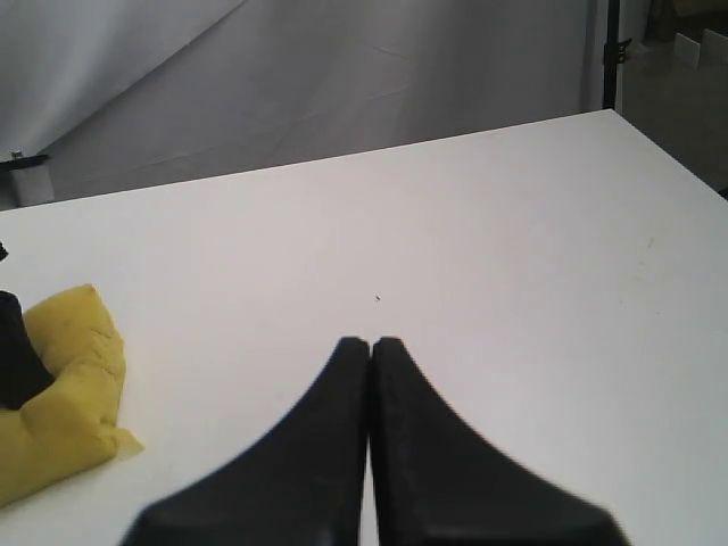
Input: What's the range from the camera to the point at column 636, row 363?
Output: The distance between the lens and the point at column 636, row 363 is 34.2 cm.
Input: Find the real distance, not the image one, between the point at column 323, row 76 and the point at column 31, row 282.
Output: The point at column 323, row 76 and the point at column 31, row 282 are 68.4 cm apart.
Input: Which is closer: the point at column 685, row 499, the point at column 31, row 282?
Output: Of the point at column 685, row 499 and the point at column 31, row 282, the camera is closer to the point at column 685, row 499.
Input: depth from camera for the point at column 501, row 292
Output: From the lens, the point at column 501, row 292 is about 40.8 cm away.
